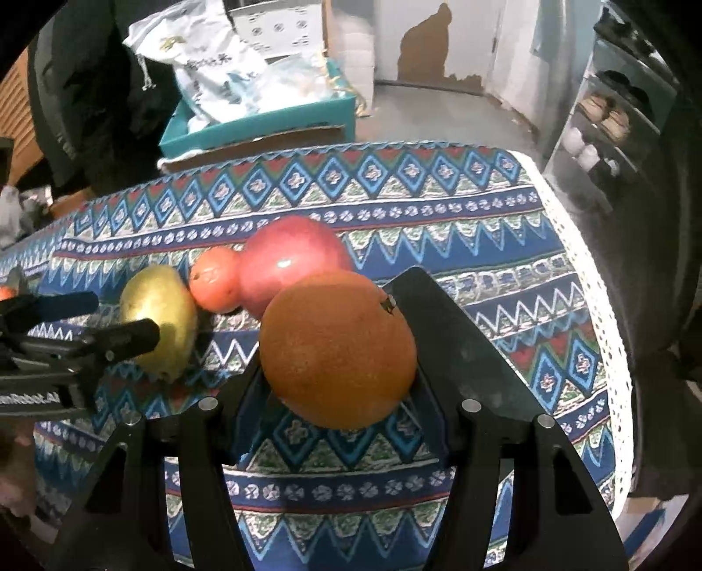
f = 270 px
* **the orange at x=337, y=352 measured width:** 5.2 cm
